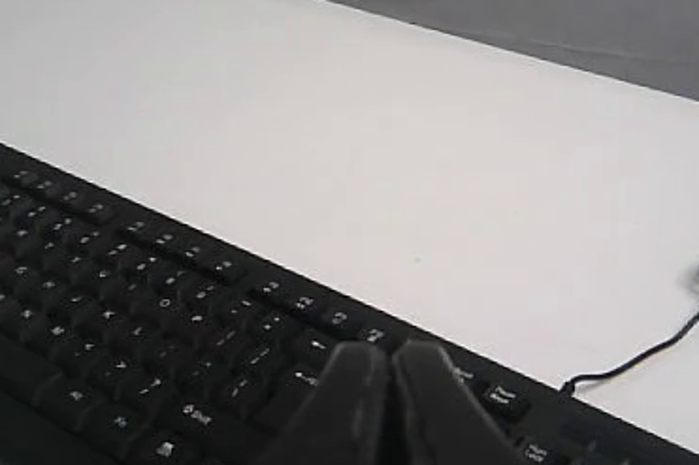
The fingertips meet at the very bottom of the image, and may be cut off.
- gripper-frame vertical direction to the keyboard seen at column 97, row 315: down
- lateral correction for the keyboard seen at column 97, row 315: left
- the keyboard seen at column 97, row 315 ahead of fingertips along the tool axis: 25.3 cm
